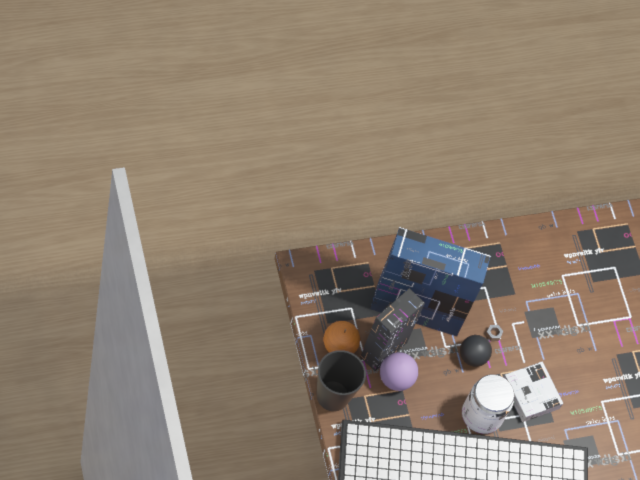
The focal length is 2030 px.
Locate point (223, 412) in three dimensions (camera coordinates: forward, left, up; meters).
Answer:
(4.490, 0.214, -0.382)

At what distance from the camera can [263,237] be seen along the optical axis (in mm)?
4704

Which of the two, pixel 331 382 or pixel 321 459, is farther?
pixel 321 459

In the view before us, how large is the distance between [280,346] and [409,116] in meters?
0.703

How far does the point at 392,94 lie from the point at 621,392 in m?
1.514

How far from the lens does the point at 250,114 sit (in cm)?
485.1

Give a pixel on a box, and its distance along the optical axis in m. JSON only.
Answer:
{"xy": [432, 279], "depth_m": 3.451}

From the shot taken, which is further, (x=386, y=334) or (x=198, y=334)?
(x=198, y=334)

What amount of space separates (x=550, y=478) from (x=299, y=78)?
1.698 meters

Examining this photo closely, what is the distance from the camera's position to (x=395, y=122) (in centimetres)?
489.9

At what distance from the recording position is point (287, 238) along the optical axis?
471.2 centimetres

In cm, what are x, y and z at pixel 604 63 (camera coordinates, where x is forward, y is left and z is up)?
(506.7, -71.2, 44.2)

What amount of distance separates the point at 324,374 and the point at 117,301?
1.249 ft

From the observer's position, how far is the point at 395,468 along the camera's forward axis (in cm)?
345.7

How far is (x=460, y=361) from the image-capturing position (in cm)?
358.7

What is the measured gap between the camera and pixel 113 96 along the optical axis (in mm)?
4819

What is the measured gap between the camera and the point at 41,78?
189.51 inches
